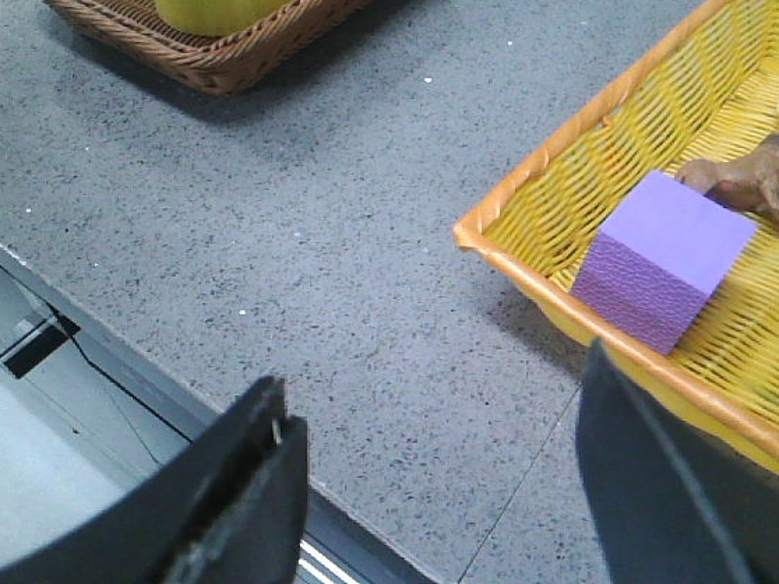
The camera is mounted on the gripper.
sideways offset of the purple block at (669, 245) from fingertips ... 4.5 inches to the right
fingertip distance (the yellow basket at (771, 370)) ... 12.1 inches
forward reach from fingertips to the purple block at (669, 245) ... 8.4 inches
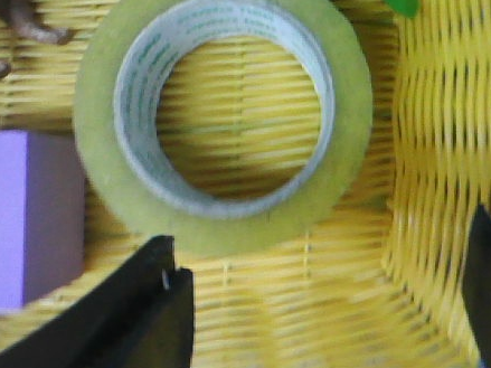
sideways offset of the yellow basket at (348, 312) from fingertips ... 0.4 inches to the right
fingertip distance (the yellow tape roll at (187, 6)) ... 5.4 inches
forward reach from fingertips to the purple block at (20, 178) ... 3.1 inches
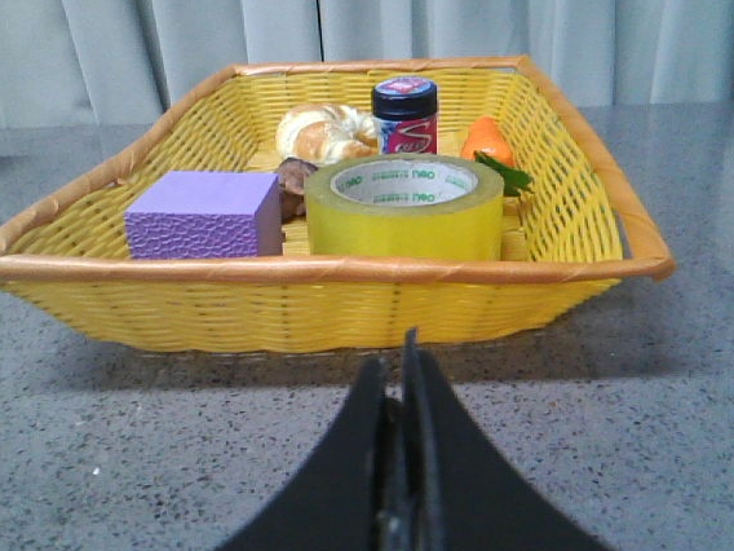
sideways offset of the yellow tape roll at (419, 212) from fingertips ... 0.4 inches to the right
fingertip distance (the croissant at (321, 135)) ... 15.3 inches
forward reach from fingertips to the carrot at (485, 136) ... 14.4 inches
